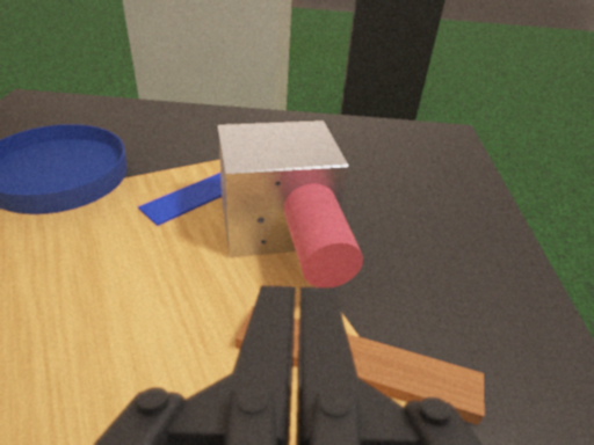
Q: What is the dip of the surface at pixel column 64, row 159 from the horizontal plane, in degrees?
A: 0 deg.
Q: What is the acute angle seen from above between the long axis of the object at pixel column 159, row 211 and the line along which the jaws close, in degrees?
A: 46 deg.
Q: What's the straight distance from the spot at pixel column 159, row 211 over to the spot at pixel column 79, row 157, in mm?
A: 123 millimetres.
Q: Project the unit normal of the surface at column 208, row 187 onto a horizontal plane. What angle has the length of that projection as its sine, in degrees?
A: 0 deg.
